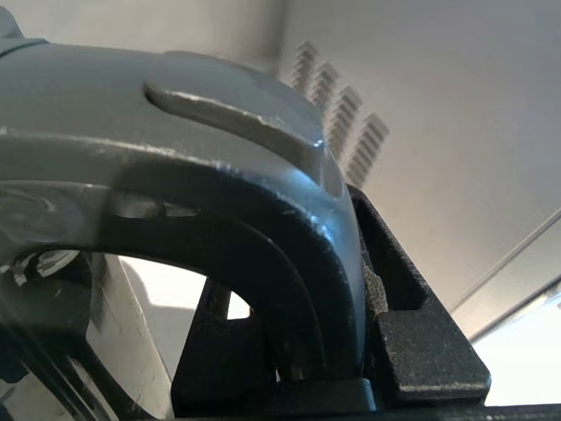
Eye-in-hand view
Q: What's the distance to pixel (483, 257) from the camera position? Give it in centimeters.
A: 24.3cm.
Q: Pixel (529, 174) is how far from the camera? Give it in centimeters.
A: 20.4cm.
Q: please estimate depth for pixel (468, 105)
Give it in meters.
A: 0.226m.
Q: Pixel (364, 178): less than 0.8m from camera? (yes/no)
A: Yes.
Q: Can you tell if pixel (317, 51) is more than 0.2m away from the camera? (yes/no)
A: Yes.
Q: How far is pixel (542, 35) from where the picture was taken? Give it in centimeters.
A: 18.3cm.
